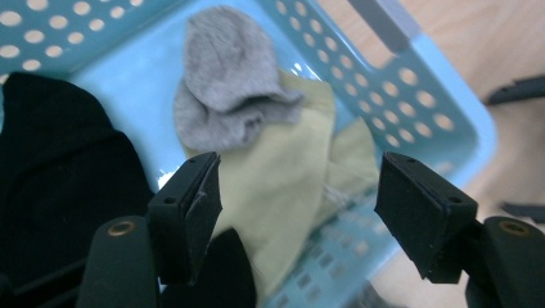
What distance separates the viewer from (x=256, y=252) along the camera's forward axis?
178mm

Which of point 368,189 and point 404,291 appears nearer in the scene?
point 368,189

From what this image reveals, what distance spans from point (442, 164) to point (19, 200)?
0.775 ft

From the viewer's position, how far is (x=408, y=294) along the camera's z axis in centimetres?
20.3

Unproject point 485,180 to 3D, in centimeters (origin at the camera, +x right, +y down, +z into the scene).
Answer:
(17.0, 2.1, 22.1)

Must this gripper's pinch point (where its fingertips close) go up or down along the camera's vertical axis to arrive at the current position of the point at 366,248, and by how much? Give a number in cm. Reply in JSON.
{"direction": "down", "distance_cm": 3.6}

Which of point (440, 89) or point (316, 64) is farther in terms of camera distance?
point (316, 64)

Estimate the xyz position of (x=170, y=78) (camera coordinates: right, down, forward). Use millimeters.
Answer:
(-72, -53, 197)

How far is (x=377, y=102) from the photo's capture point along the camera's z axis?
0.176 metres

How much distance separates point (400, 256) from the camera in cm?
20.5

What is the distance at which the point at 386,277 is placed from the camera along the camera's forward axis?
0.202 m

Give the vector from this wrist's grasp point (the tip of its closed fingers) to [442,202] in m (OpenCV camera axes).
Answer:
(0.032, 0.004, -0.045)

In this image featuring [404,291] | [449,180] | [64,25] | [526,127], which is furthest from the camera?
[526,127]

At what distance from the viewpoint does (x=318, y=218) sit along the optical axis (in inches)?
6.64

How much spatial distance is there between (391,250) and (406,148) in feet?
0.283

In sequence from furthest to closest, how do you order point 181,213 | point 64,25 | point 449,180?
point 64,25
point 449,180
point 181,213

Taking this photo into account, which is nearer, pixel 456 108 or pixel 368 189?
pixel 456 108

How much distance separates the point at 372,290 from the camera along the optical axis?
0.200 metres

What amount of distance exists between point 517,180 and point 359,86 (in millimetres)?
162

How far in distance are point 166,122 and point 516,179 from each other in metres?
0.276

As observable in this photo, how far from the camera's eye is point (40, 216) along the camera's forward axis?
163 millimetres

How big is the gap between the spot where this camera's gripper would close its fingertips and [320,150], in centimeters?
7.1

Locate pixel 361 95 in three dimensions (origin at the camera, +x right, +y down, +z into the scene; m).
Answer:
(0.059, -0.039, 0.184)

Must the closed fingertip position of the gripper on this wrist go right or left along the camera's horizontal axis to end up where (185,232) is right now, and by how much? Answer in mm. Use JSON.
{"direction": "left", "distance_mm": 31}

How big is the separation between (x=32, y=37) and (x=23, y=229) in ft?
0.359

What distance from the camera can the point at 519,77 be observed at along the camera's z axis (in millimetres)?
235

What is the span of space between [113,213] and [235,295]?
3.55 inches
